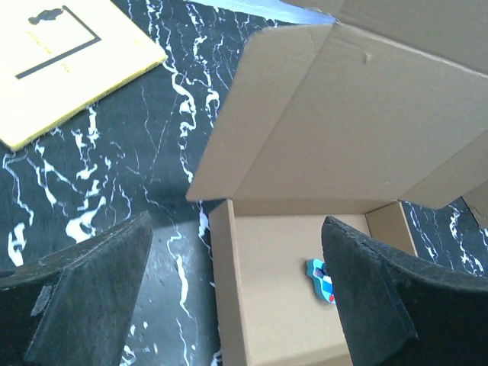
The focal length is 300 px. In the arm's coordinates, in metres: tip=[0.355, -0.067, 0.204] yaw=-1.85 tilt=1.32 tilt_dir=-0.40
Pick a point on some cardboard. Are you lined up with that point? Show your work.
Cardboard: at (345, 121)
Spot straight below the gripper: (157, 271)
Error right in the picture ~ 0.107 m
Error up in the picture ~ 0.107 m
Picture right, in the arm's axes = (cos(yaw), sin(yaw)) = (cos(-1.85), sin(-1.85)) = (-0.276, -0.961)
Picture up, in the arm's axes = (-sin(yaw), cos(yaw)) = (0.961, -0.276)
Move = error right * picture right + error up * picture up = 0.107 * (-0.276, -0.961) + 0.107 * (0.961, -0.276) = (0.073, -0.132) m
Target = tip + move = (0.355, -0.067) + (0.073, -0.132) = (0.428, -0.199) m
Length of the move = sqrt(0.073**2 + (-0.132)**2) = 0.151 m
Lined up (within 0.02 m)? 0.151 >= 0.02, so no
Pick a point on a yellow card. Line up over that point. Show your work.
Yellow card: at (70, 51)
Spot straight below the gripper: (157, 271)
Error right in the picture ~ -0.130 m
Error up in the picture ~ 0.233 m
Picture right, in the arm's axes = (cos(yaw), sin(yaw)) = (cos(-1.85), sin(-1.85)) = (-0.276, -0.961)
Picture up, in the arm's axes = (-sin(yaw), cos(yaw)) = (0.961, -0.276)
Move = error right * picture right + error up * picture up = -0.130 * (-0.276, -0.961) + 0.233 * (0.961, -0.276) = (0.260, 0.061) m
Target = tip + move = (0.355, -0.067) + (0.260, 0.061) = (0.615, -0.006) m
Length of the move = sqrt(0.260**2 + 0.061**2) = 0.267 m
Already lined up (within 0.02 m)? 0.267 >= 0.02, so no
